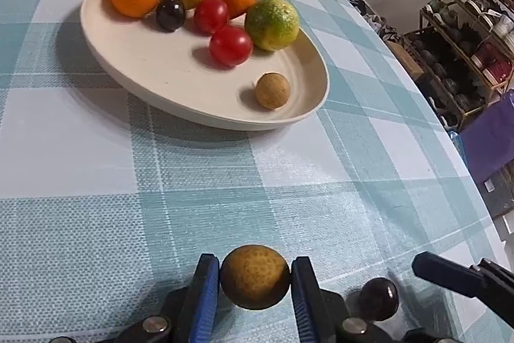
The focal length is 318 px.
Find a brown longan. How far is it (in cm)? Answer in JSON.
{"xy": [256, 283], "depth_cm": 12.2}
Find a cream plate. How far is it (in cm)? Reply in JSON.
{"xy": [140, 60], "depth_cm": 21.3}
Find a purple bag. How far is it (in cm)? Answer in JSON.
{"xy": [503, 133], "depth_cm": 127.2}
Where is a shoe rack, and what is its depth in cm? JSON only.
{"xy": [485, 30], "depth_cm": 130.8}
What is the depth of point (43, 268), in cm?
12.0
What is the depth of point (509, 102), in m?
1.217
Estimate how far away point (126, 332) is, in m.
0.072
